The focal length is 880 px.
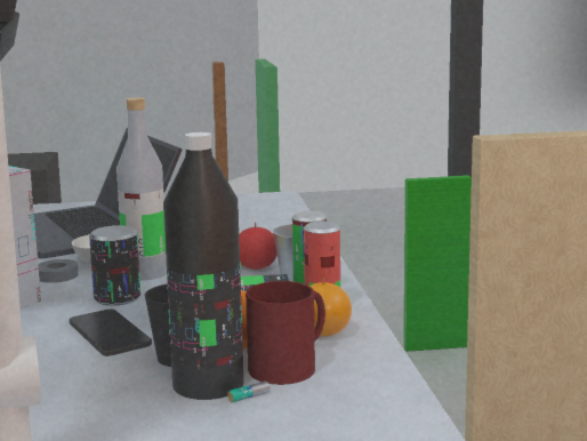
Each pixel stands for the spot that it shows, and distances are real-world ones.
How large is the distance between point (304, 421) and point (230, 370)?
11.3 cm

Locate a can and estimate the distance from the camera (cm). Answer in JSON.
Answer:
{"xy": [322, 253], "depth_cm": 126.5}

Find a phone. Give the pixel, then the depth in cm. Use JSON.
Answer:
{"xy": [110, 331], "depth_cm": 123.1}

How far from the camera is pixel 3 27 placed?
1040 mm

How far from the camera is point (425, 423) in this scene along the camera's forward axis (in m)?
0.989

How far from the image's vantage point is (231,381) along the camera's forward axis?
1.054 meters

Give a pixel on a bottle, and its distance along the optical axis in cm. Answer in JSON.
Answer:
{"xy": [142, 193], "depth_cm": 142.9}

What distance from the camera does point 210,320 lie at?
1022 mm

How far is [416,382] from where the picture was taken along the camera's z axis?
1.088m

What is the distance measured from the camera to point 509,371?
249.2 cm

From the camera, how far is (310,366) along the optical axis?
43.27 inches

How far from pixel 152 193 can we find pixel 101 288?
186mm

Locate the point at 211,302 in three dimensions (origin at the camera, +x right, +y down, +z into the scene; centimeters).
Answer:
(-9.4, 9.4, 101.7)

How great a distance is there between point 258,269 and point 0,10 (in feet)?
2.116

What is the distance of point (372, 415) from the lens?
3.306 ft

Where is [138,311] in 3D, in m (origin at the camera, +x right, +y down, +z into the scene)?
(-0.235, 0.138, 1.329)
